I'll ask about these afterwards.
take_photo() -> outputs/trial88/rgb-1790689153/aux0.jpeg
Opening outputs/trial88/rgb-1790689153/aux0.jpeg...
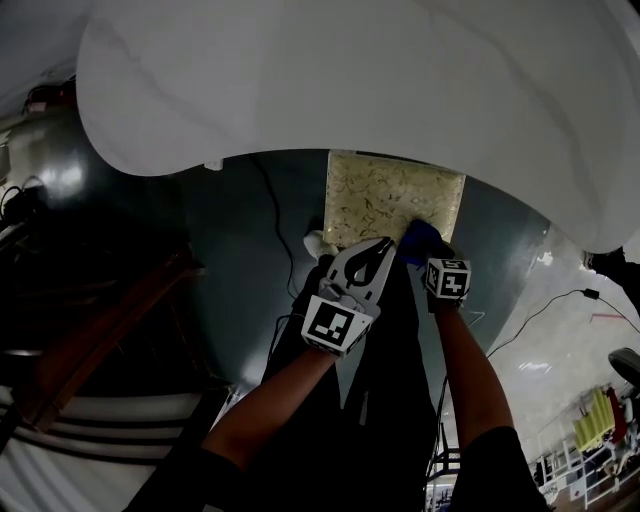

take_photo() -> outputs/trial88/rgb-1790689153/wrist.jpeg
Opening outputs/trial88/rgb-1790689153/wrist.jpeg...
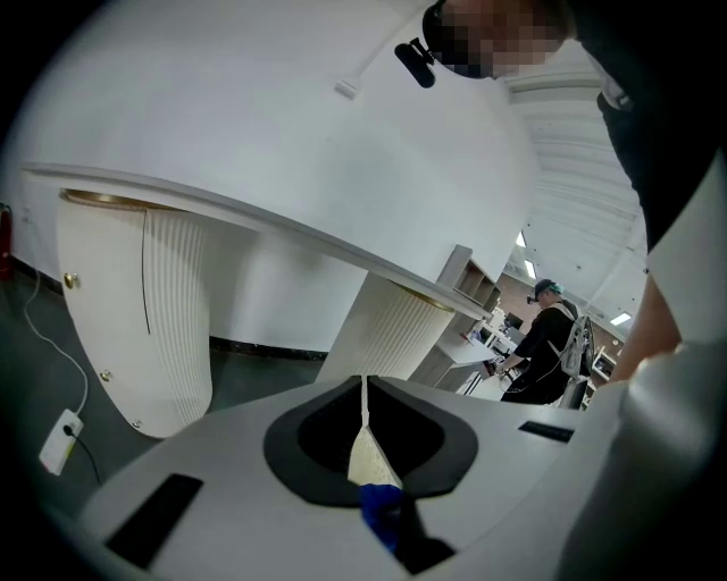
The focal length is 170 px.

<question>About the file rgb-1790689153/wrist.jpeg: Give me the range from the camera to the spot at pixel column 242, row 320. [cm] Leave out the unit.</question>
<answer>69.1</answer>
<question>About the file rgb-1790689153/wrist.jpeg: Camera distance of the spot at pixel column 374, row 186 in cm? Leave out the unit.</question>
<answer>63.6</answer>
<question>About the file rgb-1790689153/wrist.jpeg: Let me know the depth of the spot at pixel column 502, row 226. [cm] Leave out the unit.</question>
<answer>110.5</answer>
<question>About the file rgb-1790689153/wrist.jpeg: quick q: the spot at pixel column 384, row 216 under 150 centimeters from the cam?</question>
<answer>yes</answer>
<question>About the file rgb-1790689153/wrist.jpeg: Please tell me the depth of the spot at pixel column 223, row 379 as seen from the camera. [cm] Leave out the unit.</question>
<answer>59.1</answer>
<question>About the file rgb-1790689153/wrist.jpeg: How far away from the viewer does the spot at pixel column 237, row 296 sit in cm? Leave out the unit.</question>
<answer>63.9</answer>
